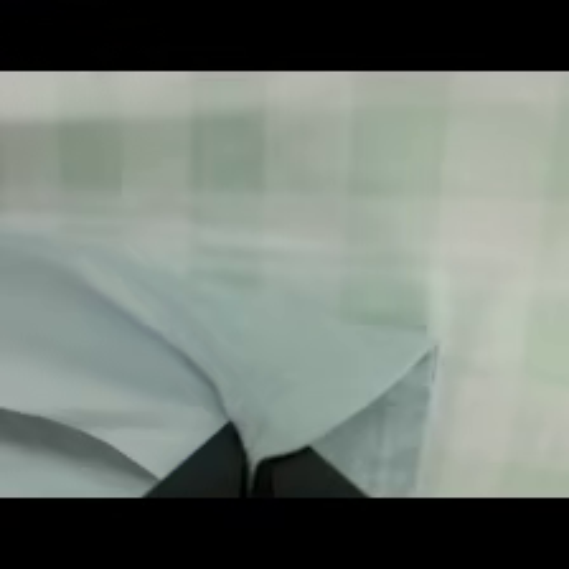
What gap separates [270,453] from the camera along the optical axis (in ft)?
0.540

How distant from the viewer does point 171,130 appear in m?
0.281

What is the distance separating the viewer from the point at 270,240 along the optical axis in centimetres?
27.6

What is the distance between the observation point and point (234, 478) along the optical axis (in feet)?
0.491

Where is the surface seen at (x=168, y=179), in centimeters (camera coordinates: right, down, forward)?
(-3.8, -6.7, 28.2)

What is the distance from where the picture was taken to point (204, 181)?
0.279m

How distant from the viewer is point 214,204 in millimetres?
279

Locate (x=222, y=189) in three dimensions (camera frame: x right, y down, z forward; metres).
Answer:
(-0.012, -0.061, 0.278)

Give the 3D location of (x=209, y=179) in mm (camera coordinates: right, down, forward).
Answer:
(-18, -66, 278)

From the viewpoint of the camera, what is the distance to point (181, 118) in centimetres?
27.9

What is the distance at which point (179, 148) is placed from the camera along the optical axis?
0.280 metres

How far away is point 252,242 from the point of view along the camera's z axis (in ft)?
0.911
